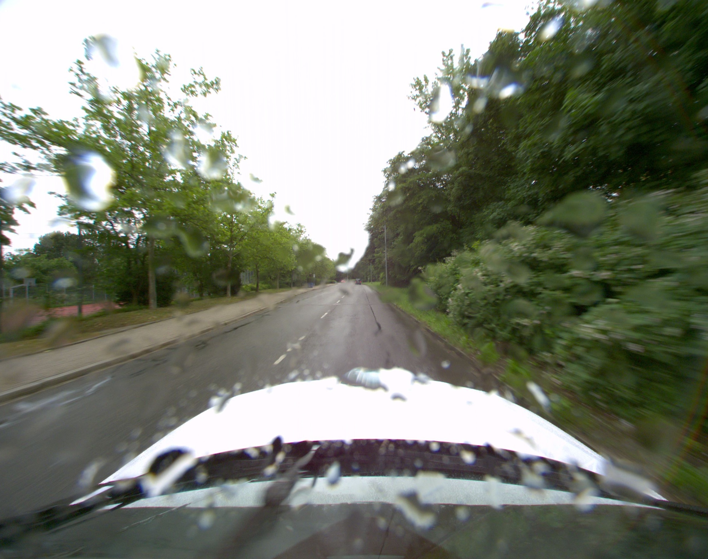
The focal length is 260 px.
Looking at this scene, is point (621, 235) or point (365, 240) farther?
point (365, 240)

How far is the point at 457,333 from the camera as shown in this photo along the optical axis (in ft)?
20.4

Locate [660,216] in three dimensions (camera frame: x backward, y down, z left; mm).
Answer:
(-3603, -824, -4101)

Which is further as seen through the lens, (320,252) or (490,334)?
(320,252)

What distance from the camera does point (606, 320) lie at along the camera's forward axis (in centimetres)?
276

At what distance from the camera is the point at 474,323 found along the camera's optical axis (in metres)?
5.86

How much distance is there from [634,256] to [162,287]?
18917 millimetres

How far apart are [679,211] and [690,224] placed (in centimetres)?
21

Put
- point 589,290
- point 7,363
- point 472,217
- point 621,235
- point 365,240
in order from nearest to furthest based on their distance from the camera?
point 589,290, point 621,235, point 7,363, point 472,217, point 365,240

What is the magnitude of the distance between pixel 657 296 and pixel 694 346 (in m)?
0.67

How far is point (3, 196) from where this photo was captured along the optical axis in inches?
466

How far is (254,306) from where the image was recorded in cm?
1600

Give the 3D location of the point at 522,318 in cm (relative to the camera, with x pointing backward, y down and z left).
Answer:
(-380, 57, -234)

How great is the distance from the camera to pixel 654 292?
9.02 feet

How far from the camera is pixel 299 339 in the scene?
6.65m

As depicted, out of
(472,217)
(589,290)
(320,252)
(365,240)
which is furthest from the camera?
(320,252)

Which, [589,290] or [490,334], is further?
[490,334]

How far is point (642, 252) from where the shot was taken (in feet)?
11.2

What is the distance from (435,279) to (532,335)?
4.92 metres

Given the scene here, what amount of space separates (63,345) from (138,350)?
2.15m

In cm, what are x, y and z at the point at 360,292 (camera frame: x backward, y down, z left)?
(-3122, 166, -19)

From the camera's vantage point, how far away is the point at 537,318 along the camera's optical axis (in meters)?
3.96

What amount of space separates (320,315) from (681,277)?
9.84 m
